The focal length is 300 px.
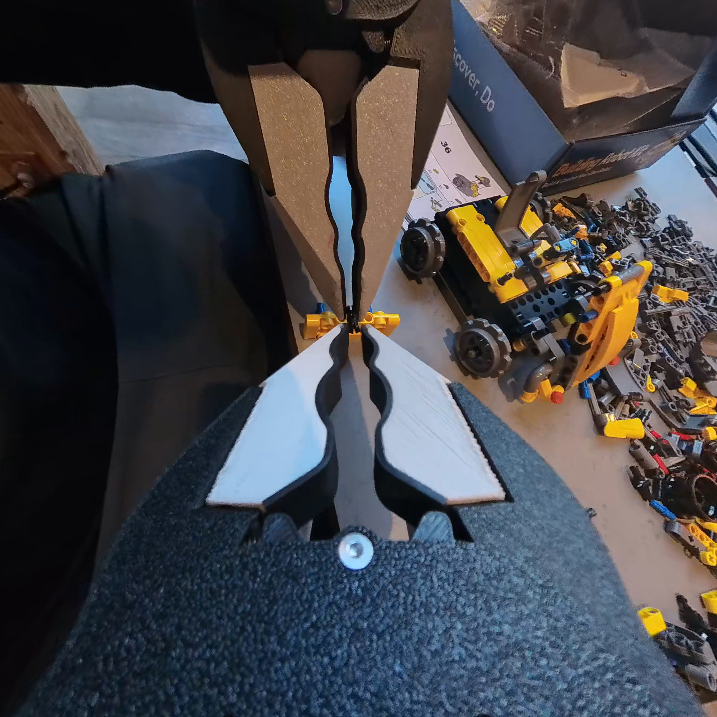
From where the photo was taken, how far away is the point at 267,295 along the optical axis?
0.943ft

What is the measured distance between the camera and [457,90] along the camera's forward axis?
30.3cm

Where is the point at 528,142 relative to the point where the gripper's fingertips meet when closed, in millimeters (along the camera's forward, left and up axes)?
(110, -149, 175)

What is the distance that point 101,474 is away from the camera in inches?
7.61

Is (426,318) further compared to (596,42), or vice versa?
(596,42)

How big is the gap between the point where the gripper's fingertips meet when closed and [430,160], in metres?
0.213

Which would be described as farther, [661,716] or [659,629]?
[659,629]

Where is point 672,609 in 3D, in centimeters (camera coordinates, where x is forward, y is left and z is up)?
(19.0, -19.8, -15.9)

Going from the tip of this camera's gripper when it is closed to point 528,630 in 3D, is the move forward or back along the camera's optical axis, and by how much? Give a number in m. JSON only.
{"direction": "back", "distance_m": 0.110}

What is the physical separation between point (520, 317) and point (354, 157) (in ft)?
0.482

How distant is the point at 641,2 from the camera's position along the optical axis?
0.277m

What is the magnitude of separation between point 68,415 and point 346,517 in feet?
0.556

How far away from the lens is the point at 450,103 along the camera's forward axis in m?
0.316

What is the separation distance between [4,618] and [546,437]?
328 millimetres

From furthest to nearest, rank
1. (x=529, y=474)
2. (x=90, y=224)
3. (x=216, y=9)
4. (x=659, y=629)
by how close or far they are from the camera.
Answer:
(x=90, y=224), (x=659, y=629), (x=216, y=9), (x=529, y=474)

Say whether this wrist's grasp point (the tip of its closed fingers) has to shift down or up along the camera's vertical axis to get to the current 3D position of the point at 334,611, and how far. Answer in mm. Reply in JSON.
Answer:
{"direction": "down", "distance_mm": 51}

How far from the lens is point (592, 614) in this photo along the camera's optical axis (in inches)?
1.87

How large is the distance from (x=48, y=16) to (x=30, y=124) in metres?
0.737

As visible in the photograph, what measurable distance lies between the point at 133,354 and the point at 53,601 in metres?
0.154

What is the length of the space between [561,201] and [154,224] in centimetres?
38.9

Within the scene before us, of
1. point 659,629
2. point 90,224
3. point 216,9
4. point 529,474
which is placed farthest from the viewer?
point 90,224

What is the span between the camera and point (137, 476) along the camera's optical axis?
20.4 cm

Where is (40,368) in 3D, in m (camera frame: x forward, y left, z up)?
(0.162, 0.171, -0.005)

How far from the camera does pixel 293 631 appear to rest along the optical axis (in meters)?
0.043

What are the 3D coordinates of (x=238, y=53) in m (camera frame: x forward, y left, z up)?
(0.104, 0.042, 0.105)

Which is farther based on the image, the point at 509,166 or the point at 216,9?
the point at 509,166

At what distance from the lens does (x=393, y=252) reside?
23.1 cm
